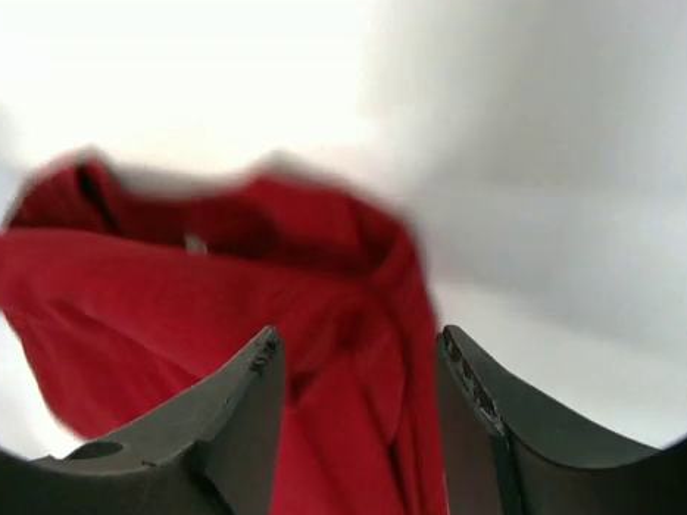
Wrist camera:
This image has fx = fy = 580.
Q1. how much further is the point at (125,15) than the point at (453,471) from the cam
[mm]
A1. 114 mm.

Q2. i need the depth for the point at (412,309)
[mm]
A2. 212 mm.

Q3. Depth reading at the point at (414,367), in mm?
A3. 223 mm.

